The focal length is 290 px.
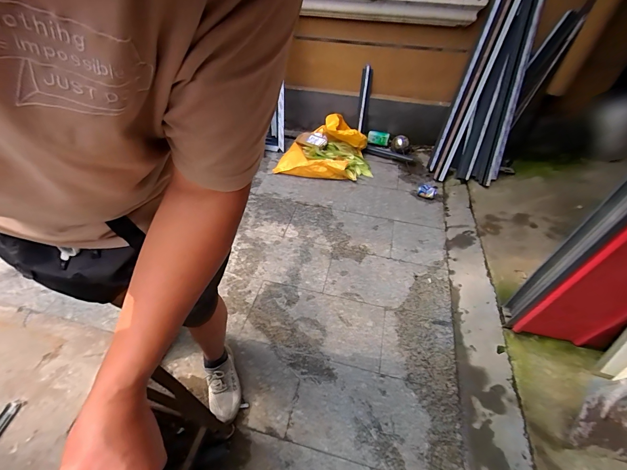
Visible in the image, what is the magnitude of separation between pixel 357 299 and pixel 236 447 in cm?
72.9

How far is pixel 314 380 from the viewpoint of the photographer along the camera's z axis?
111.5 cm

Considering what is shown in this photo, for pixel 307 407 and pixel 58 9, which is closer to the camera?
pixel 58 9

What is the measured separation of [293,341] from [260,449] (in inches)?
14.89

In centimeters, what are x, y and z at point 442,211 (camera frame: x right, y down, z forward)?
(77.3, -14.1, 172.3)

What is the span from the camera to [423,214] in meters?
1.71

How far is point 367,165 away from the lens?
2.01 metres

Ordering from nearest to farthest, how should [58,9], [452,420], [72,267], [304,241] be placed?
[58,9], [72,267], [452,420], [304,241]

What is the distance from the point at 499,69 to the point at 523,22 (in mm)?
241

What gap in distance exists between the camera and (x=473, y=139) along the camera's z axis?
70.89 inches

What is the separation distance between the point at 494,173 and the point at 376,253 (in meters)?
0.94

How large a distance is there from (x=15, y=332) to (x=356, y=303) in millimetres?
1110

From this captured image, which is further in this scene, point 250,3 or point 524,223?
point 524,223

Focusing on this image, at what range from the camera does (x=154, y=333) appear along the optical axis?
0.994 feet

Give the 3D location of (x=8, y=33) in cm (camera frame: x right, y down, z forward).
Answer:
(-16.4, -10.8, 15.4)

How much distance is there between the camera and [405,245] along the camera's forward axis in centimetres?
156.8

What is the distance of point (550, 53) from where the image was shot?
6.048 feet

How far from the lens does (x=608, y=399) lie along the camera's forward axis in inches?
35.63

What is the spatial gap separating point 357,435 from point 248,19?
118.8 centimetres

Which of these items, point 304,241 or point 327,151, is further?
point 327,151

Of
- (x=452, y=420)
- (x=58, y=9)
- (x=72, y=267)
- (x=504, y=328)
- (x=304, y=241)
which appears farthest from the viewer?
(x=304, y=241)

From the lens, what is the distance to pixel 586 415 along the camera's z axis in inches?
36.61

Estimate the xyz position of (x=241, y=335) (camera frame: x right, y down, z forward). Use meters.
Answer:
(-0.307, 0.427, 1.224)
